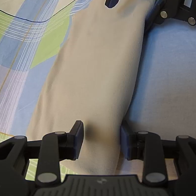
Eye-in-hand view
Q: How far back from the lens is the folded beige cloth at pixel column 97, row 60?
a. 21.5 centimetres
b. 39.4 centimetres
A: a. 21.5 centimetres
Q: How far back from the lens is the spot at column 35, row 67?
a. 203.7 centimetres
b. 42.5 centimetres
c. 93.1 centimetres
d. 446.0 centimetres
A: b. 42.5 centimetres
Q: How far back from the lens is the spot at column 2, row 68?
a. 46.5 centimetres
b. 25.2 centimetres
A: a. 46.5 centimetres
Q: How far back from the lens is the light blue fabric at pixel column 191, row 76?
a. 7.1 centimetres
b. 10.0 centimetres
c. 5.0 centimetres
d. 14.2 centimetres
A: d. 14.2 centimetres
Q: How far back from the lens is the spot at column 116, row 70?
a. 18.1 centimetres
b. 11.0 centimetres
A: a. 18.1 centimetres
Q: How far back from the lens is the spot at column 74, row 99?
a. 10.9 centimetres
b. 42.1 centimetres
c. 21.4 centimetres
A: c. 21.4 centimetres
